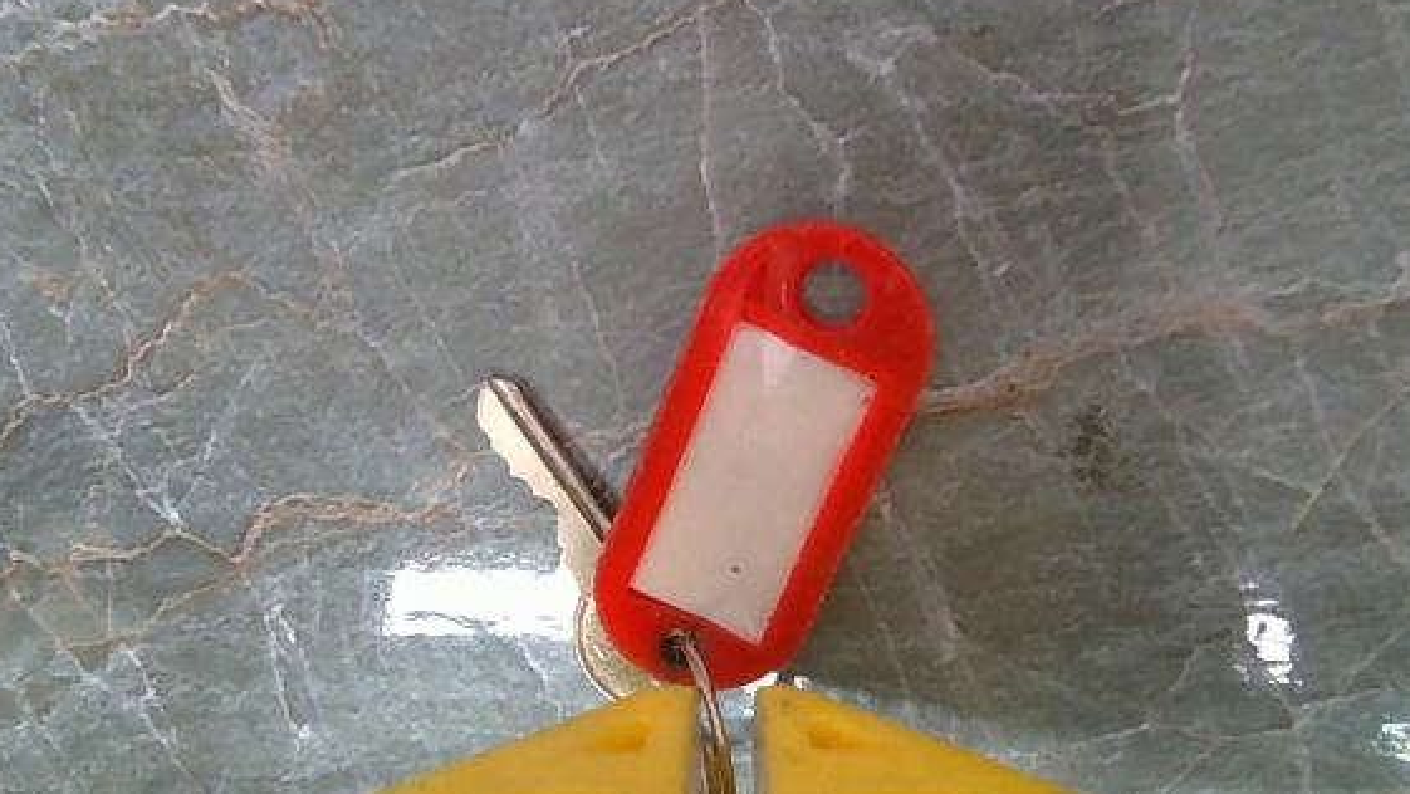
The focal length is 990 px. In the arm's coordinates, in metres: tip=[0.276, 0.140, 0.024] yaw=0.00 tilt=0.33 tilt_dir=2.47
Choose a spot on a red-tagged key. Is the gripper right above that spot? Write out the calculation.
Red-tagged key: at (762, 451)
Spot straight below the gripper: (746, 694)
Error right in the image ≈ 0.002 m
Error up in the image ≈ 0.026 m
Image right, in the arm's axes = (cos(yaw), sin(yaw)) = (cos(0.00), sin(0.00)) = (1.000, 0.000)
Image up, in the arm's axes = (-sin(yaw), cos(yaw)) = (0.000, 1.000)
Move = error right × image right + error up × image up = 0.002 × (1.000, 0.000) + 0.026 × (0.000, 1.000) = (0.002, 0.026) m
New position = tip + move = (0.276, 0.140) + (0.002, 0.026) = (0.278, 0.166) m
Length of the move = √(0.002² + 0.026²) = 0.026 m
Lined up (within 0.02 m)? 0.026 ≥ 0.02, so no
